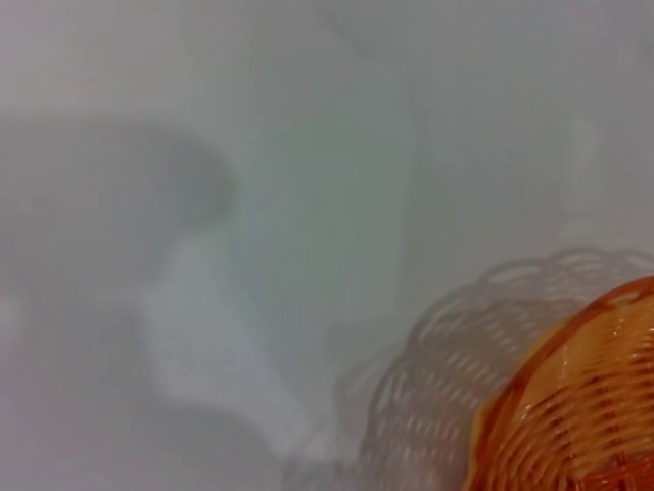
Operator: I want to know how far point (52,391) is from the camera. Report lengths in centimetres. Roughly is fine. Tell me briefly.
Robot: Roughly 18 cm from the viewpoint.
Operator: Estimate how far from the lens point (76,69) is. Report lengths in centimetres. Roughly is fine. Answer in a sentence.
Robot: The depth is 19 cm.
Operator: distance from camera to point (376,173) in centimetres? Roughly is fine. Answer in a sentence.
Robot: It's about 22 cm away.
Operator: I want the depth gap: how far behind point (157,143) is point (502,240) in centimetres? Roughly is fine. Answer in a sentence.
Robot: My estimate is 4 cm.
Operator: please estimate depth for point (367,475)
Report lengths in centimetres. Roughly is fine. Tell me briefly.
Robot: About 20 cm from the camera.
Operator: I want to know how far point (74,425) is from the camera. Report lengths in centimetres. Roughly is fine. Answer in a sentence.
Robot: Its depth is about 18 cm.
